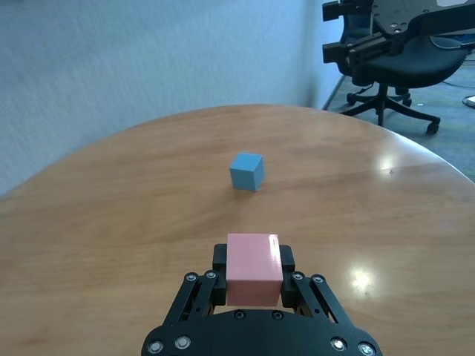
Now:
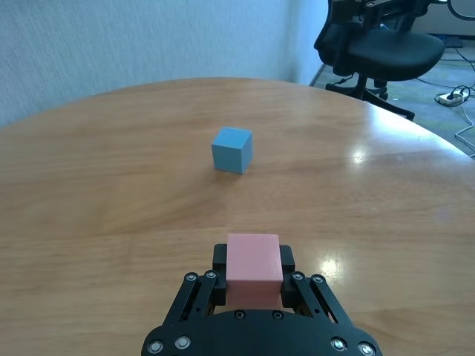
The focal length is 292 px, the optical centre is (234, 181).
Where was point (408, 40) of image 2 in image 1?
[427, 46]
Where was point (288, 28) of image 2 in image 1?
[305, 45]
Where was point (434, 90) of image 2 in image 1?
[461, 93]
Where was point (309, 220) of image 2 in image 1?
[311, 228]
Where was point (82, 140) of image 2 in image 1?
[124, 167]
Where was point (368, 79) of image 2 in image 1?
[389, 87]
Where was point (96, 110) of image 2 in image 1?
[134, 141]
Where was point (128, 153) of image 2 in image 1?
[162, 176]
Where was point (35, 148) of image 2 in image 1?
[89, 175]
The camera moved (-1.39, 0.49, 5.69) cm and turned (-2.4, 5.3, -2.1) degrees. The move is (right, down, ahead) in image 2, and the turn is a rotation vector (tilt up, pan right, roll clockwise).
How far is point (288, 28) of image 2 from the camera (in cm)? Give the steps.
Same point in image 1: (305, 45)
Lens distortion: small
With the camera's turn undone = (305, 45) rotated by (2.4, -5.3, 2.1) degrees = (283, 35)
Shift in y = 35 − 28 = 7 px, too small to triangulate
Estimated depth ≈ 135.1 cm
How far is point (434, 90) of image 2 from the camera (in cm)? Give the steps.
Same point in image 1: (461, 93)
Lens distortion: small
With the camera's turn undone = (461, 93) rotated by (2.4, -5.3, 2.1) degrees = (426, 93)
Shift in x = 426 − 434 = -8 px, too small to triangulate
Estimated depth ≈ 200.8 cm
